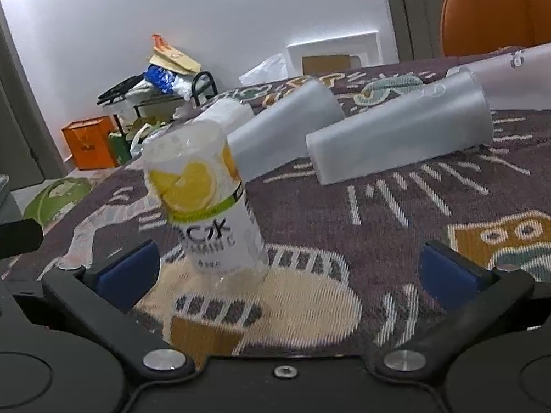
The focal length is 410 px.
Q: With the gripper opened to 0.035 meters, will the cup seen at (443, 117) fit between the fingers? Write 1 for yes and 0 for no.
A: 0
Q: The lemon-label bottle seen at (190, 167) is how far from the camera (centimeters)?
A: 26.0 centimeters
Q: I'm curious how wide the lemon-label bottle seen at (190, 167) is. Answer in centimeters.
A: 5.7 centimeters
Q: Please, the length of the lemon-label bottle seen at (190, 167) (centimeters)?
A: 11.4 centimeters
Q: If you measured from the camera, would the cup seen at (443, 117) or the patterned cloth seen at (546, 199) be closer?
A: the patterned cloth
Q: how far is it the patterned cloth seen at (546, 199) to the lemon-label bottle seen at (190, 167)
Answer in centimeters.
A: 28.9 centimeters
